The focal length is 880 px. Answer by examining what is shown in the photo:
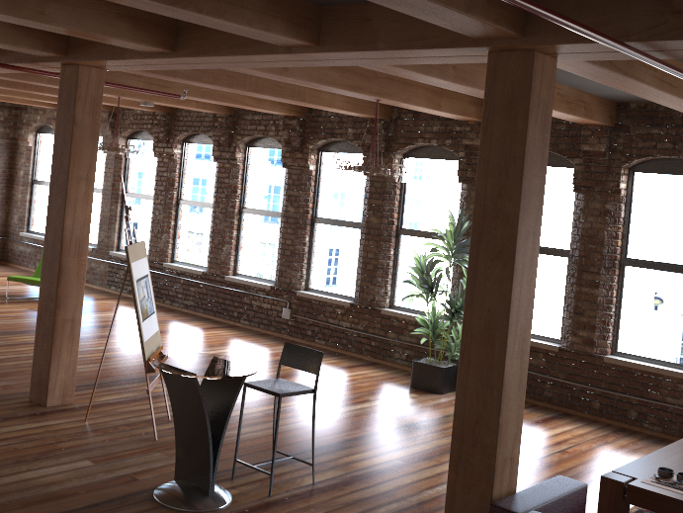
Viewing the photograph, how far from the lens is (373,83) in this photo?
8507 millimetres

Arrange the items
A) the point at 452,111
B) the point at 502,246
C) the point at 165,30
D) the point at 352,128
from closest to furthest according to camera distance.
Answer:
the point at 502,246, the point at 165,30, the point at 452,111, the point at 352,128

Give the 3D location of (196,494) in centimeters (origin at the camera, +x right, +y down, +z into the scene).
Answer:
(-98, 159, 598)

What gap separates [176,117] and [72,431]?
7.64 metres

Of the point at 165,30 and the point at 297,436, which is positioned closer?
the point at 165,30

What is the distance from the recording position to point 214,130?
13.1m

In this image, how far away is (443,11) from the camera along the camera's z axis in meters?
4.21

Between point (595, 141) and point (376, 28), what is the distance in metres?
4.73

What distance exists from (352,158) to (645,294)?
3500mm

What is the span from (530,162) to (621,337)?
5285mm

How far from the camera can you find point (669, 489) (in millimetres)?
5682

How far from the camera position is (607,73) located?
227 inches

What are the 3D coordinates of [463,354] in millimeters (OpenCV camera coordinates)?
(693, 555, 5143)

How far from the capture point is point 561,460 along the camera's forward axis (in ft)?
26.4

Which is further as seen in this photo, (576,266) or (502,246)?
(576,266)

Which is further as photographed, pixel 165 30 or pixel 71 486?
pixel 165 30

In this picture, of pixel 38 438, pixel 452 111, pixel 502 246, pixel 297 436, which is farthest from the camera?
pixel 452 111

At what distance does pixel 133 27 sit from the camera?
6227 mm

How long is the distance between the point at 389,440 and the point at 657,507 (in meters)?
2.86

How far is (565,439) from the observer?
875 centimetres

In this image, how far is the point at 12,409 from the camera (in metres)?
7.65

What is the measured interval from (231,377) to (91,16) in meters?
2.68

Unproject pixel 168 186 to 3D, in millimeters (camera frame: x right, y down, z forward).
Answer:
(-2827, -1143, 14136)
